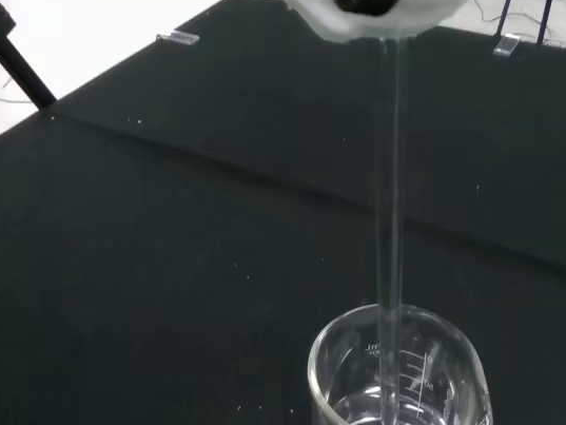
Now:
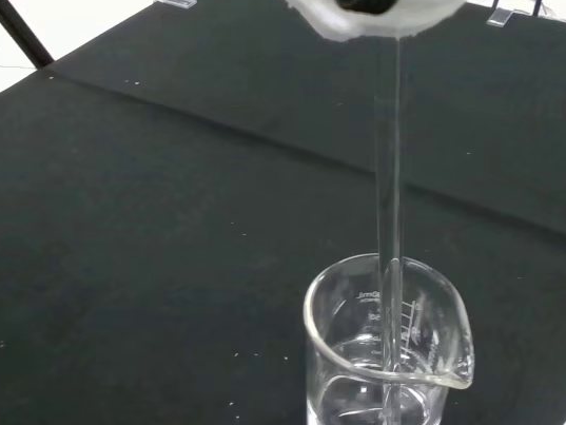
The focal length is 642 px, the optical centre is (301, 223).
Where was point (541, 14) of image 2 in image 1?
[546, 37]
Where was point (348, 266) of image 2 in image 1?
[354, 317]
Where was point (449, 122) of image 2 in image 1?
[457, 155]
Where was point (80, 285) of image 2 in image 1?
[78, 335]
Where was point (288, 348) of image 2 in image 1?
[294, 400]
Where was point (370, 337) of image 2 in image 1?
[379, 390]
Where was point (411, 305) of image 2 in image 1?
[422, 357]
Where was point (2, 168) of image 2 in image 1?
[1, 212]
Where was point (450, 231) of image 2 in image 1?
[462, 269]
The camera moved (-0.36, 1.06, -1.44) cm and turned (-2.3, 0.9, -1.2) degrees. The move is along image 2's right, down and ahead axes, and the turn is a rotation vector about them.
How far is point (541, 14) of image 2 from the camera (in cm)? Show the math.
In image 1: (546, 37)
Lens distortion: small
Without the rotation = (546, 37) rotated by (2.3, -0.9, 1.2) degrees = (542, 15)
Parallax in x = 542 - 541 = 1 px, too small to triangulate
Estimated depth ≈ 235.6 cm
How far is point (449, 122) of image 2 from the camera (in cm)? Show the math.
In image 1: (457, 155)
Lens distortion: small
Without the rotation = (457, 155) rotated by (2.3, -0.9, 1.2) degrees = (449, 132)
Parallax in y = 132 - 122 = 10 px
Pixels from centre = 132 - 223 = -91 px
Depth = (focal length * move down - pixels from centre * move ahead) / parallax = (642 * 1.06 - (-91) * (-1.44)) / 10 = (680.52 - 131.04) / 10 = 549.48 / 10 = 54.9 cm
